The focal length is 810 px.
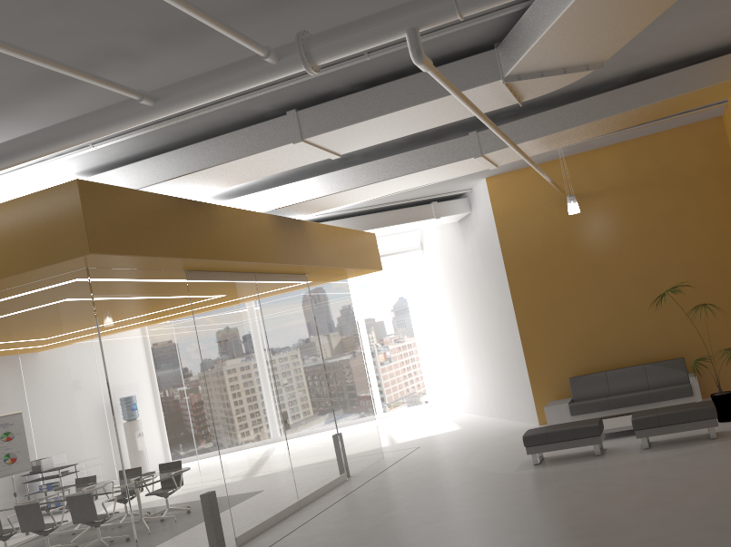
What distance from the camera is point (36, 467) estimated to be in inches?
321

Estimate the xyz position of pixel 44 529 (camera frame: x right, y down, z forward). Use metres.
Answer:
(-3.20, 2.56, 8.11)

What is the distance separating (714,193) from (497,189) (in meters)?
3.61

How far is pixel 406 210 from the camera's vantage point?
15.3 meters

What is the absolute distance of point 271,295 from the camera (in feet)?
37.8

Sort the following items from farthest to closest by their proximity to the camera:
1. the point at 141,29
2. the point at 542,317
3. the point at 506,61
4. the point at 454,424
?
1. the point at 454,424
2. the point at 542,317
3. the point at 506,61
4. the point at 141,29

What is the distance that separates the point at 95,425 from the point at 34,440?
76 cm

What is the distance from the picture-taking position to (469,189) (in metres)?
15.3

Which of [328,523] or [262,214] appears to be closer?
[328,523]

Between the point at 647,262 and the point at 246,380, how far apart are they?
7.16 metres

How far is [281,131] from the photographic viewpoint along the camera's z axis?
813cm

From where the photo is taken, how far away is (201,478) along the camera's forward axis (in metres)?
8.95

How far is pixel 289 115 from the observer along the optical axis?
26.5ft

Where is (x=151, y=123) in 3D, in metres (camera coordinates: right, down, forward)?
(-2.07, -1.45, 7.89)

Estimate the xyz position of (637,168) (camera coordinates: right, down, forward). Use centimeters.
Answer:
(461, -178, 1352)

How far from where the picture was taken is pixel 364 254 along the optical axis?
14.1m

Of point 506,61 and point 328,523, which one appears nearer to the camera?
point 506,61

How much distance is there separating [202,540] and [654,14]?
22.4 ft

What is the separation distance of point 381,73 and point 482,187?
7186 mm

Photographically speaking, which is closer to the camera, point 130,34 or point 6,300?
point 130,34

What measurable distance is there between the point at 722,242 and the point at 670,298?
123cm

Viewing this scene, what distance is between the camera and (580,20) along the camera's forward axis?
623 cm

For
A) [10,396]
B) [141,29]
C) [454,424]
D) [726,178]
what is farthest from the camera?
[454,424]
